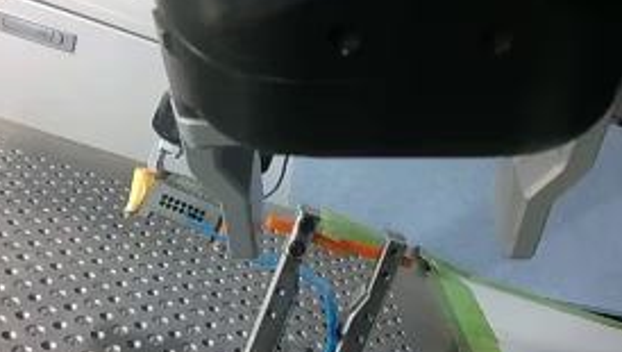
**Question:** From this vantage point, how far off is the clip at x=275, y=312 in cm? Return JSON.
**Answer:** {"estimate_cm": 18.5}

**Question:** What's the straight distance from the spot at x=62, y=314 over to the clip at x=275, y=312 in cm? Return JSON.
**Answer:** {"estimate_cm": 24.2}

**Question:** What is the distance between the camera and the spot at x=57, y=344 in cm? Return JSON.
**Answer:** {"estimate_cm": 36.2}

**Question:** I want to know how far the spot at x=144, y=285 is from the spot at x=57, y=344. Use cm. Return JSON.
**Answer:** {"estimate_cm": 8.8}

